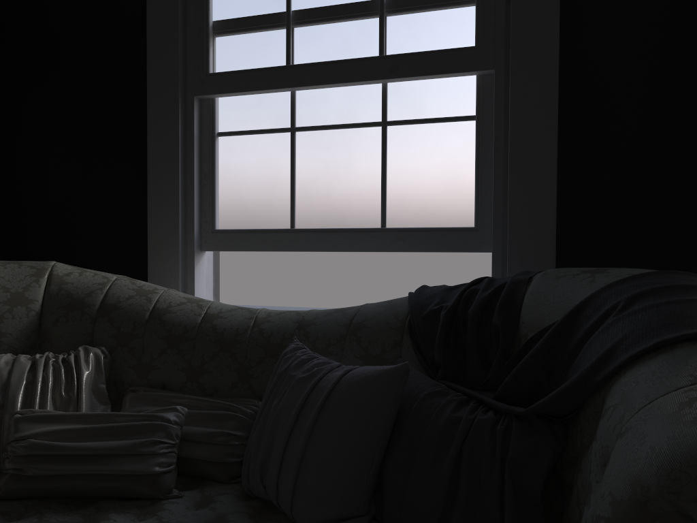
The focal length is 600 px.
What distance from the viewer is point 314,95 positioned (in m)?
2.70

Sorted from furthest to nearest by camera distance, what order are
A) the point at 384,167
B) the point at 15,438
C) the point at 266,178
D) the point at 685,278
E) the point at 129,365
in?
the point at 266,178 > the point at 384,167 > the point at 129,365 > the point at 15,438 > the point at 685,278

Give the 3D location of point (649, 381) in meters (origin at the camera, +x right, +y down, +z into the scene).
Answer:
(0.54, 0.19, 1.08)

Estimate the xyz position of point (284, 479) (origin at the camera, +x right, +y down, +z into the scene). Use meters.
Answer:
(-0.17, 0.55, 1.61)

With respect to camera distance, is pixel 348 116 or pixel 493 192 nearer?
pixel 493 192

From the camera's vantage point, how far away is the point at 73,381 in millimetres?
2054

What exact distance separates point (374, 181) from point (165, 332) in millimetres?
1078

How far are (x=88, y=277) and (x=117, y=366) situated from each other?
41cm

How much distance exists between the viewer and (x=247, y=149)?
282 centimetres

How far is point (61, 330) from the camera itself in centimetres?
227

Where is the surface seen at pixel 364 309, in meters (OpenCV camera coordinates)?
(0.06, 0.13, 2.11)

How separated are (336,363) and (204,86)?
165cm

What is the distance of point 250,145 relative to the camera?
2.81 meters

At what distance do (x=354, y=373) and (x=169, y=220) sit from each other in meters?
1.55

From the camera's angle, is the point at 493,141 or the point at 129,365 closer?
the point at 129,365

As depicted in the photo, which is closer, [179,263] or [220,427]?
[220,427]

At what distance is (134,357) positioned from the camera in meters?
2.22

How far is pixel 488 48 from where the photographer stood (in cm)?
238

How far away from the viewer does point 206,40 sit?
9.13 feet

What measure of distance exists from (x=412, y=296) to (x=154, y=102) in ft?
5.38

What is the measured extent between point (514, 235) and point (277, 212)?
1.07 metres

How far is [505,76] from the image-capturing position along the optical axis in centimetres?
238

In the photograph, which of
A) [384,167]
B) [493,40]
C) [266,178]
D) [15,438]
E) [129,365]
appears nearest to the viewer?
[15,438]
